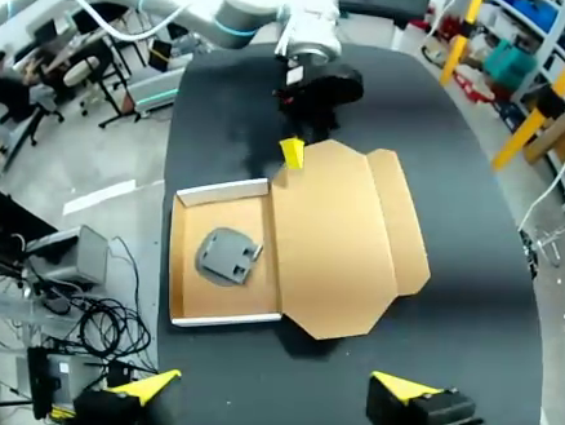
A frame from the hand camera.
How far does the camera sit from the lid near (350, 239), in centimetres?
34.0 cm
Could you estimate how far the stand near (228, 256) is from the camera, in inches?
14.4 in
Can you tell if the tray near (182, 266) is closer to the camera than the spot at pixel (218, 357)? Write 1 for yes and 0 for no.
0
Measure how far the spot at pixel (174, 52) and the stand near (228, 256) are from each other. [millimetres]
1768 mm
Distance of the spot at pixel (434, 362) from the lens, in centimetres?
31.0 cm
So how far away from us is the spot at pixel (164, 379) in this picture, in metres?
0.081 m
